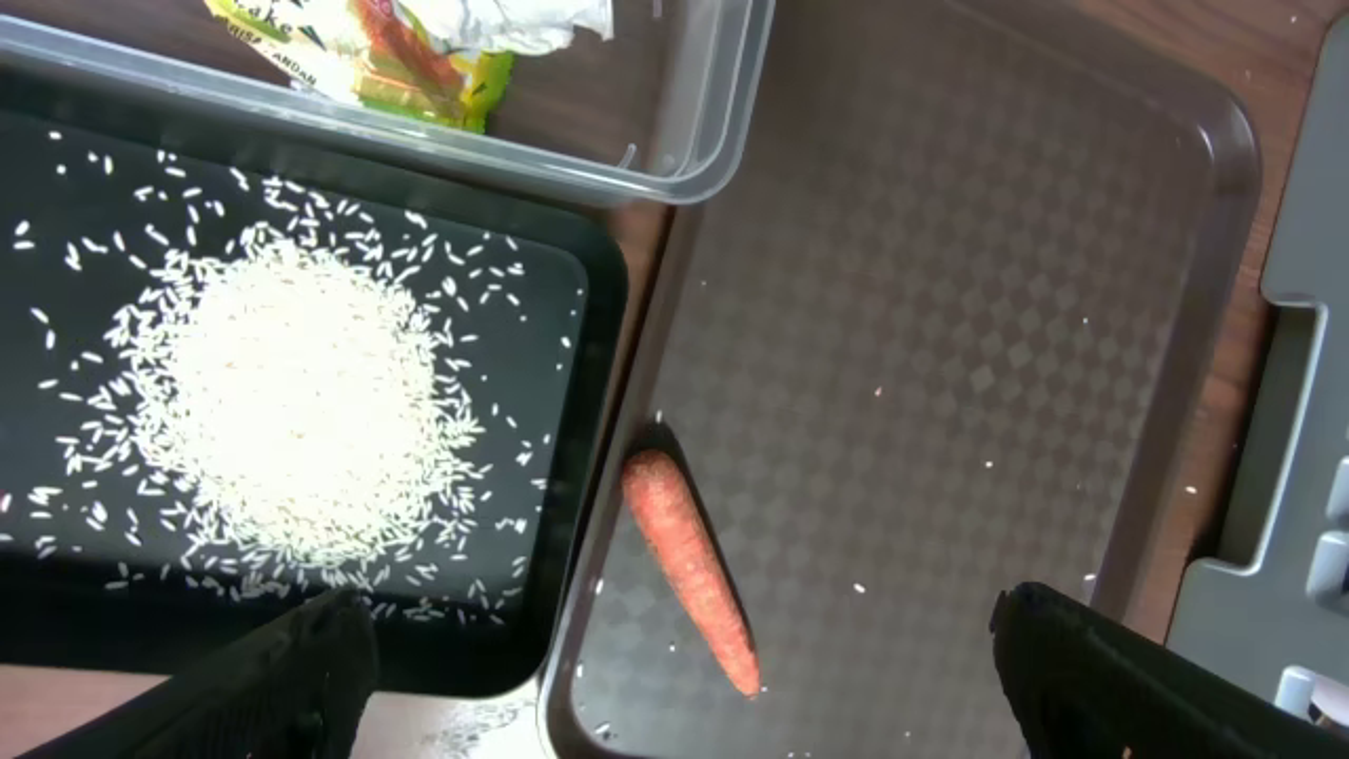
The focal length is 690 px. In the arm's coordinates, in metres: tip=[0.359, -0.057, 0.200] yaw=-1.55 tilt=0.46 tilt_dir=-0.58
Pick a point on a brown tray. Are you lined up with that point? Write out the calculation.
Brown tray: at (943, 285)
Going straight down, the gripper lands at: (547, 420)
Gap right in the image ≈ 0.190 m
Gap up in the image ≈ 0.061 m
Image right, in the arm's axes = (cos(yaw), sin(yaw)) = (cos(-1.55), sin(-1.55)) = (0.021, -1.000)
Image up, in the arm's axes = (-sin(yaw), cos(yaw)) = (1.000, 0.021)
Move = gap right × image right + gap up × image up = 0.190 × (0.021, -1.000) + 0.061 × (1.000, 0.021) = (0.065, -0.189) m
New position = tip + move = (0.359, -0.057) + (0.065, -0.189) = (0.424, -0.246) m
Distance to move = √(0.065² + (-0.189)²) = 0.200 m
Lined up (within 0.02 m)? 0.200 ≥ 0.02, so no
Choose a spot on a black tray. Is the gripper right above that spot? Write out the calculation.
Black tray: at (76, 625)
Going straight down, the gripper lands at: (547, 420)
Gap right in the image ≈ -0.170 m
Gap up in the image ≈ -0.068 m
Image right, in the arm's axes = (cos(yaw), sin(yaw)) = (cos(-1.55), sin(-1.55)) = (0.021, -1.000)
Image up, in the arm's axes = (-sin(yaw), cos(yaw)) = (1.000, 0.021)
Move = gap right × image right + gap up × image up = -0.170 × (0.021, -1.000) + (-0.068) × (1.000, 0.021) = (-0.072, 0.169) m
New position = tip + move = (0.359, -0.057) + (-0.072, 0.169) = (0.287, 0.112) m
Distance to move = √((-0.072)² + 0.169²) = 0.184 m
Lined up (within 0.02 m)? 0.184 ≥ 0.02, so no
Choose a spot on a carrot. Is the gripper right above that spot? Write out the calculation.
Carrot: at (658, 494)
Going straight down, the gripper lands at: (547, 420)
Gap right in the image ≈ 0.043 m
Gap up in the image ≈ -0.029 m
Image right, in the arm's axes = (cos(yaw), sin(yaw)) = (cos(-1.55), sin(-1.55)) = (0.021, -1.000)
Image up, in the arm's axes = (-sin(yaw), cos(yaw)) = (1.000, 0.021)
Move = gap right × image right + gap up × image up = 0.043 × (0.021, -1.000) + (-0.029) × (1.000, 0.021) = (-0.028, -0.044) m
New position = tip + move = (0.359, -0.057) + (-0.028, -0.044) = (0.331, -0.101) m
Distance to move = √((-0.028)² + (-0.044)²) = 0.052 m
Lined up (within 0.02 m)? 0.052 ≥ 0.02, so no
